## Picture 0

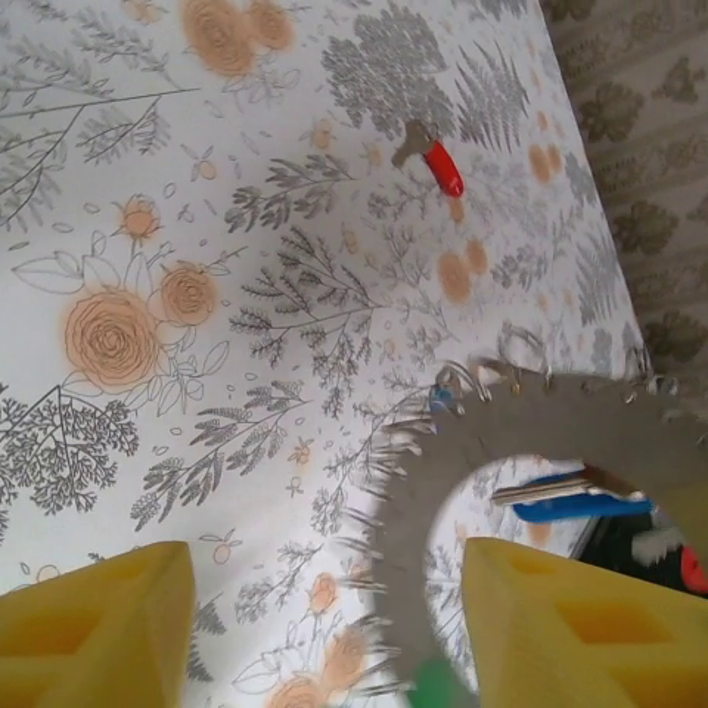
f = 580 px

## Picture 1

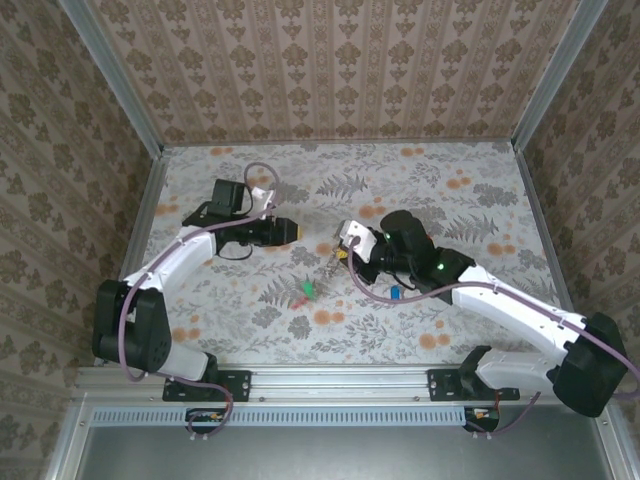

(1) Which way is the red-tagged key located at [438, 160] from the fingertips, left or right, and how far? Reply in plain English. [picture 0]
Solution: To be in line with the red-tagged key located at [438, 160], the fingertips should slide 84 mm right.
